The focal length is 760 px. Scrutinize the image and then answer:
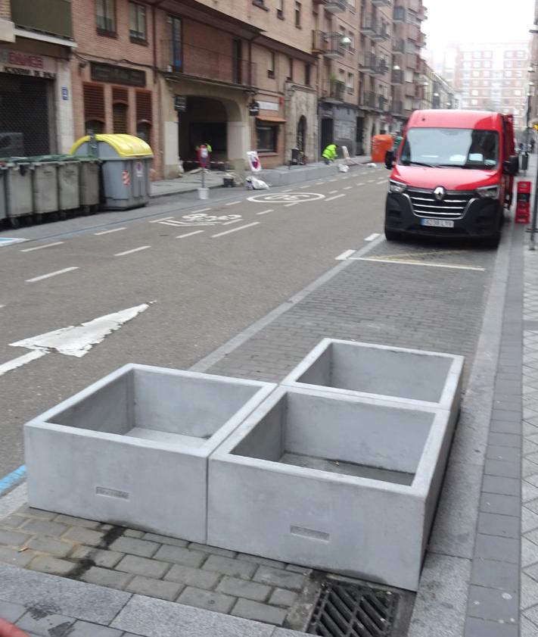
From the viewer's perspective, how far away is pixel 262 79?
40.8m

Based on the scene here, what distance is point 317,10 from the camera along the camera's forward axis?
48.8m

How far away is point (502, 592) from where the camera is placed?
3340 mm

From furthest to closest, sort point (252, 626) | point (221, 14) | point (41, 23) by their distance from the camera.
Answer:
point (221, 14)
point (41, 23)
point (252, 626)

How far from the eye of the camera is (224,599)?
3.31 meters

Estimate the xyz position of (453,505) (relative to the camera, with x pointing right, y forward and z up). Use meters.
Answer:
(1.00, 4.12, -1.01)

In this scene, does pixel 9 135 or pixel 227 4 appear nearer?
pixel 9 135

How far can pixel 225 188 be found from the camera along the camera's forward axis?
2827cm

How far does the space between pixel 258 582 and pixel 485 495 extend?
149 cm

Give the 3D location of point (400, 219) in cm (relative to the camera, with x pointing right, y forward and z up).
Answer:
(243, 1402, 183)

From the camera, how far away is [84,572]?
3.48 meters

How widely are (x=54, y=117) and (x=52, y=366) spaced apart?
19.1 metres

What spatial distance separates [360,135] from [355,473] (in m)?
62.2

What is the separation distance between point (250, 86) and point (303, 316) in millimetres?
31914

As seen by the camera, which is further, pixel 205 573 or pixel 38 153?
pixel 38 153

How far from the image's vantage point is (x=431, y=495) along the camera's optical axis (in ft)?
12.0

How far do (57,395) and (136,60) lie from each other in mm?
24798

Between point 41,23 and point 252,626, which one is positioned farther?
point 41,23

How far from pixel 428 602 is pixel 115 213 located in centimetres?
1705

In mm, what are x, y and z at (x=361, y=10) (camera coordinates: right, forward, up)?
(7343, 60438, 24496)

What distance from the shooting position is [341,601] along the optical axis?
337 cm

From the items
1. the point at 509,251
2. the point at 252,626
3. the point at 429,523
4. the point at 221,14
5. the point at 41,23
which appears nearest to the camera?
the point at 252,626

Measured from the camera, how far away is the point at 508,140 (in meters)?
17.0
